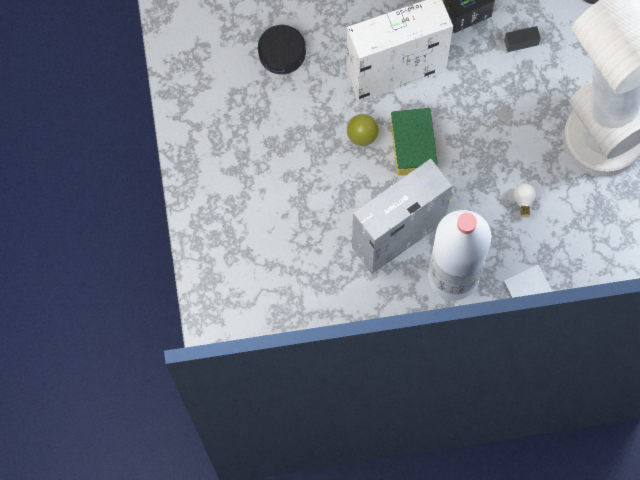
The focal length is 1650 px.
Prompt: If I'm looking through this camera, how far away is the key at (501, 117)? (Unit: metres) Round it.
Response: 2.9 m

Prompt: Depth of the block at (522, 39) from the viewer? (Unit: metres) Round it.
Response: 2.9 m

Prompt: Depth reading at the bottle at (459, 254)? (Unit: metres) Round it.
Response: 2.6 m

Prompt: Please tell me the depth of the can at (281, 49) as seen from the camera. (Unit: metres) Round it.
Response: 2.9 m

